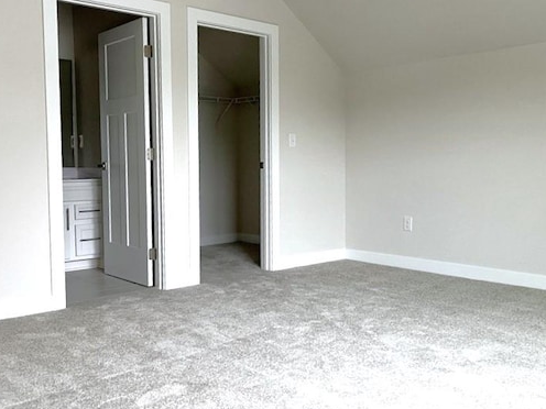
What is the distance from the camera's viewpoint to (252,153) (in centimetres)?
669

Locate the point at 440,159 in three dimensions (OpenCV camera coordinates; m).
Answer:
(1.42, -0.38, 4.84)

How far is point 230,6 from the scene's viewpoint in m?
4.54

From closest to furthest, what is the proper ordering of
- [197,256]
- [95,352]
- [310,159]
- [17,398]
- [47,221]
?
[17,398] < [95,352] < [47,221] < [197,256] < [310,159]

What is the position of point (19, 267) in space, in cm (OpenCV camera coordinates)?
(-157, 39, 352)

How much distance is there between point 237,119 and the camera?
6.86 metres

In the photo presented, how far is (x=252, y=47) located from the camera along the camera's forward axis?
5.94 meters

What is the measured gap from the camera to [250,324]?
130 inches

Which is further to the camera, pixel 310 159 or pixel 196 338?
pixel 310 159

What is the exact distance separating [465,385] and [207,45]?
4.81 metres

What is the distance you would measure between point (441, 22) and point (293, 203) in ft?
6.35

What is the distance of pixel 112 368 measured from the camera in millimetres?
2594

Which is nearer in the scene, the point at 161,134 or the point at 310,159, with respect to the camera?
the point at 161,134

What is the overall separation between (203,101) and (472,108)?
3105 mm

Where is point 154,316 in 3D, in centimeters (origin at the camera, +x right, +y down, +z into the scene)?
(-73, 68, 350)

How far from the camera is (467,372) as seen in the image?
2.53 m

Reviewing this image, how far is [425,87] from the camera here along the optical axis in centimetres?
492

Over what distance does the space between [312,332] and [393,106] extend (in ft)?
8.99

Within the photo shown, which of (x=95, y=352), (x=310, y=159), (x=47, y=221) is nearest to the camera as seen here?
(x=95, y=352)

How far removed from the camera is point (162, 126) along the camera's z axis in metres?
4.17

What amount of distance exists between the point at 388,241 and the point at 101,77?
2900 millimetres

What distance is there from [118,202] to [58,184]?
0.99m

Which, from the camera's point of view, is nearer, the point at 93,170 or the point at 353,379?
the point at 353,379
